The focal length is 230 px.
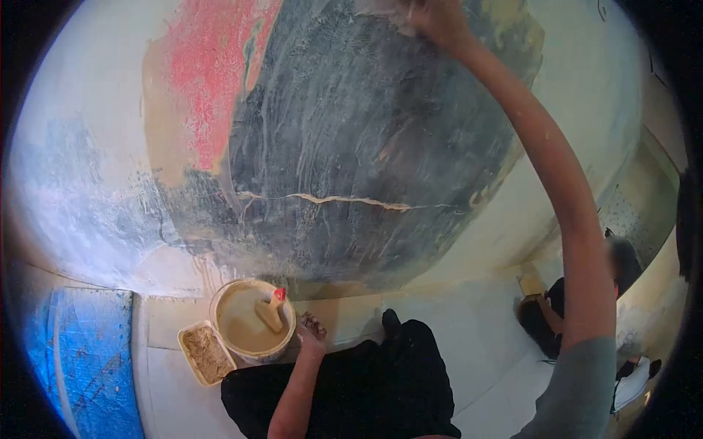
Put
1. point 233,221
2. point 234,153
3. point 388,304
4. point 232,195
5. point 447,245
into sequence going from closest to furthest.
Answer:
point 234,153, point 232,195, point 233,221, point 447,245, point 388,304

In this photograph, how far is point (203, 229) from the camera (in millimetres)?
373

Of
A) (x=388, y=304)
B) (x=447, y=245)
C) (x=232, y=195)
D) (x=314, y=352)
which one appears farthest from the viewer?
(x=388, y=304)

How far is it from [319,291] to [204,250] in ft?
1.213

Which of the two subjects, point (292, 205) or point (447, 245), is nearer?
point (292, 205)

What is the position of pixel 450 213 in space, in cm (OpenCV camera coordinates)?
(26.1, -2.9, 53.6)

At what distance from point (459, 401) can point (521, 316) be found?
0.588 m

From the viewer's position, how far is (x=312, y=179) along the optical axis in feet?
1.198

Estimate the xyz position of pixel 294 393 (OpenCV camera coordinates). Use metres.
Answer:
(-0.106, 0.332, 0.341)

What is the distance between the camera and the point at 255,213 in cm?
38.5

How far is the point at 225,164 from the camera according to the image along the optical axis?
0.978ft

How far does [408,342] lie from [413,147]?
0.486 meters

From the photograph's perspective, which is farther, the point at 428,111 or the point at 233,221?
the point at 233,221

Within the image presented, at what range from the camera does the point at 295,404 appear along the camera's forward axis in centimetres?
32.4

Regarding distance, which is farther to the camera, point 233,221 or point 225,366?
point 225,366

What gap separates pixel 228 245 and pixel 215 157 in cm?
20.9

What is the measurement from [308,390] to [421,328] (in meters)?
0.345

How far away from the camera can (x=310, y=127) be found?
0.973 ft

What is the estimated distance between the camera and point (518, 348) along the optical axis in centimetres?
67.1

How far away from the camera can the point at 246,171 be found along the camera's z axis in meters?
0.319

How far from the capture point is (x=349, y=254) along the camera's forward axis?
21.74 inches

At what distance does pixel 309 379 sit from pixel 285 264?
0.274m

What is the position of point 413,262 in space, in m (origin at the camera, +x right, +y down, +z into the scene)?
(0.200, 0.117, 0.674)
